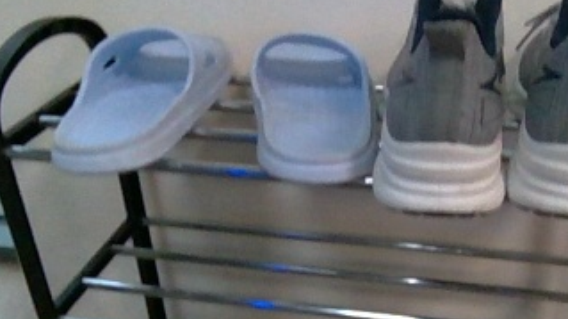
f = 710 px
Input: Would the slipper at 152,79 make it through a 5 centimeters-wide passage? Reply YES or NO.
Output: NO
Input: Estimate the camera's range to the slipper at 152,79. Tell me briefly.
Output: Looks like 55.3 centimeters.
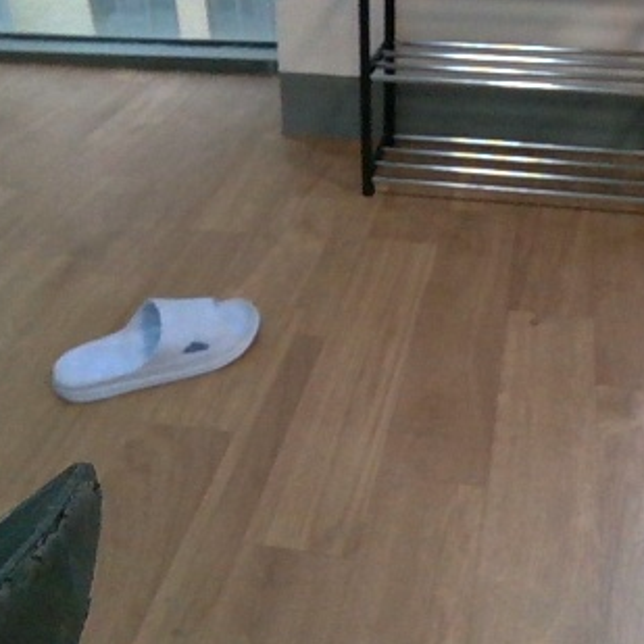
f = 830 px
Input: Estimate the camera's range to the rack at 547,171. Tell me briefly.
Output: Looks like 138.4 centimeters.
